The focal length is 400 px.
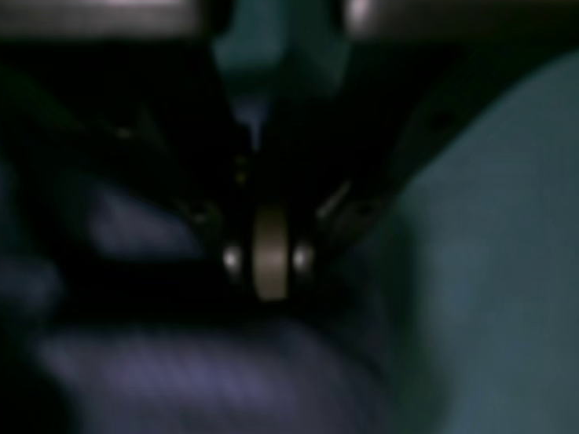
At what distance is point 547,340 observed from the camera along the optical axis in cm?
14.5

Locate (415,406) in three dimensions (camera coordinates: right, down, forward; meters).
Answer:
(0.043, 0.065, 0.141)

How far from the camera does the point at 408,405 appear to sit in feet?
0.46

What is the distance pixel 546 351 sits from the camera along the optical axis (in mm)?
145

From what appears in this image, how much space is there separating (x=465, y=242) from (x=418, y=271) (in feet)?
0.06

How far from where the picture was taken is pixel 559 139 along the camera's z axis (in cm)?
14.7

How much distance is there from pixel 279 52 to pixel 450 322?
0.11 m

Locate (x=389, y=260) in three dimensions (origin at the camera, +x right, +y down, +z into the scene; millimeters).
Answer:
(35, 15, 141)

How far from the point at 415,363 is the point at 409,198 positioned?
5.7 centimetres

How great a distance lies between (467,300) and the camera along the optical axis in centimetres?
14.4

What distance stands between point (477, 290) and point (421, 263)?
0.83 inches

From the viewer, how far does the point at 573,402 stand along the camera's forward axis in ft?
0.48

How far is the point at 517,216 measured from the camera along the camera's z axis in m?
0.15

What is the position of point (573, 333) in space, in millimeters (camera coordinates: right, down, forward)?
(97, 40, 146)

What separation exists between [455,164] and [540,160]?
0.03m

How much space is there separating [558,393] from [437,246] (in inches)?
2.52

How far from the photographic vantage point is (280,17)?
0.13 metres

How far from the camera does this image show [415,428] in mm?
141
